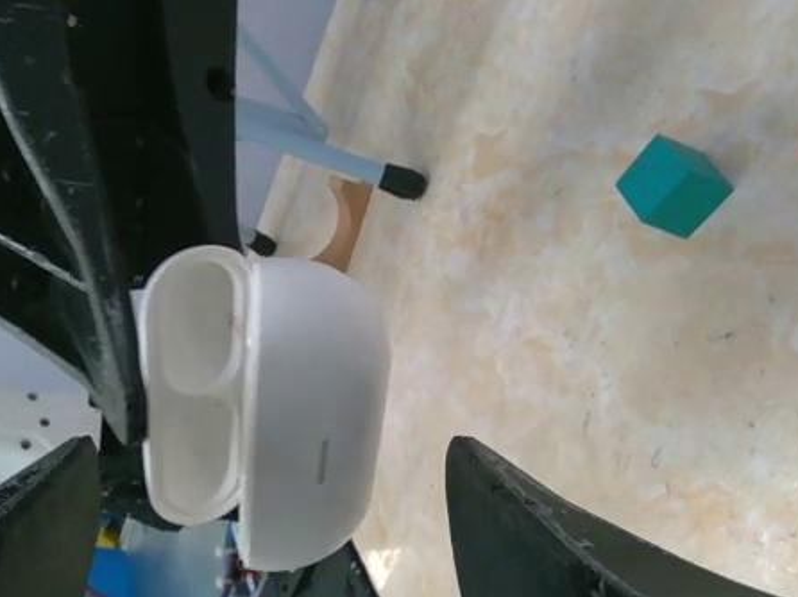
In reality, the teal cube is 3.4 centimeters wide.
